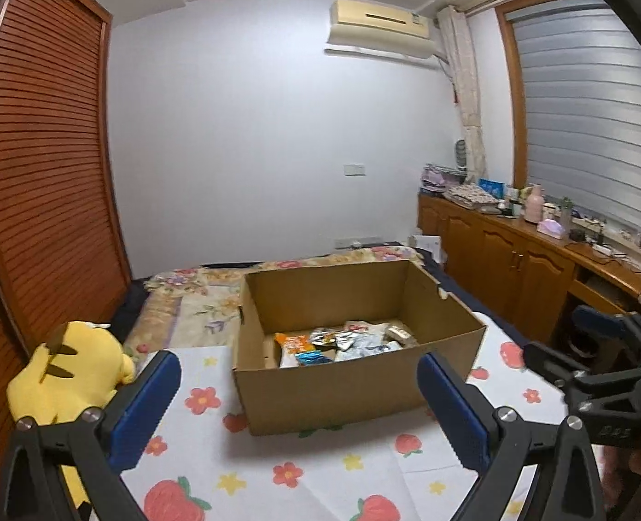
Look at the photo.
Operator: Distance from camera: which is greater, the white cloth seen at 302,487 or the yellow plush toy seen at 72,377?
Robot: The yellow plush toy.
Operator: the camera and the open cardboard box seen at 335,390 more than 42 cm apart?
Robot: No.
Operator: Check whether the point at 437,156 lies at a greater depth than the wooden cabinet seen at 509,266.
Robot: Yes.
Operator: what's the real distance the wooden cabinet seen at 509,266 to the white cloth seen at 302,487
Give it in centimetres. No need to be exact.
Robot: 162 cm.
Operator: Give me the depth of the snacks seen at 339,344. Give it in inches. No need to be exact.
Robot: 18 in.
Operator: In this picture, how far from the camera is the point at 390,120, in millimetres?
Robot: 2034 mm.
